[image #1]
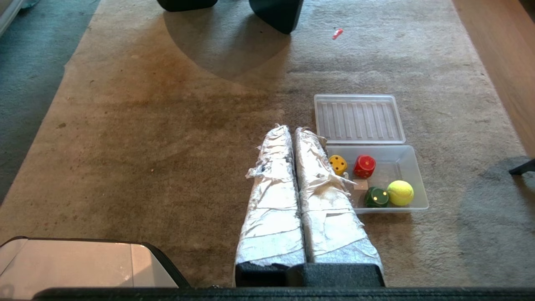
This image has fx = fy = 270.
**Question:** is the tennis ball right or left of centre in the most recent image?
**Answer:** right

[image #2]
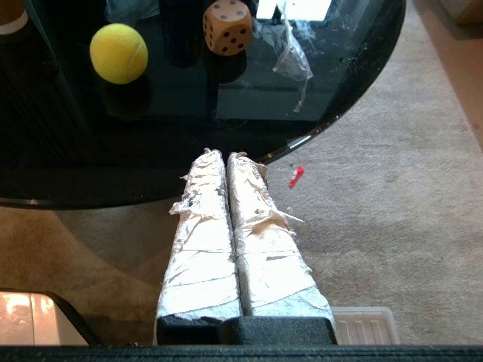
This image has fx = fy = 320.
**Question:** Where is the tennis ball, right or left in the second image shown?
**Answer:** left

